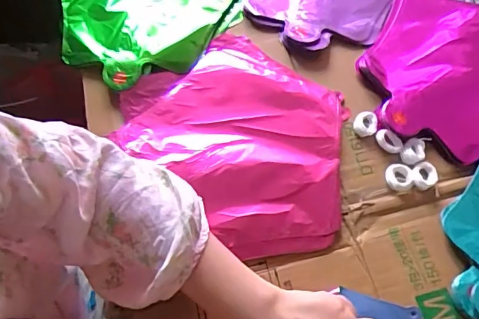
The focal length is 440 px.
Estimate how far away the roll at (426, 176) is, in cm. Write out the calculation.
Endpoints: (424, 161), (424, 190)
True span ≈ 3.1 cm
Span in pixels = 190 - 161 = 29 px
Depth = focal length × true span / span in pixels = 440 × 3.1 / 29 = 47.0 cm
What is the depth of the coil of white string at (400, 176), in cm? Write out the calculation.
Endpoints: (384, 178), (412, 178)
True span ≈ 2.9 cm
Span in pixels = 412 - 384 = 28 px
Depth = focal length × true span / span in pixels = 440 × 2.9 / 28 = 45.6 cm
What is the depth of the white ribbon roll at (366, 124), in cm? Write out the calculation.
Endpoints: (365, 111), (365, 137)
True span ≈ 3.0 cm
Span in pixels = 137 - 111 = 26 px
Depth = focal length × true span / span in pixels = 440 × 3.0 / 26 = 50.8 cm
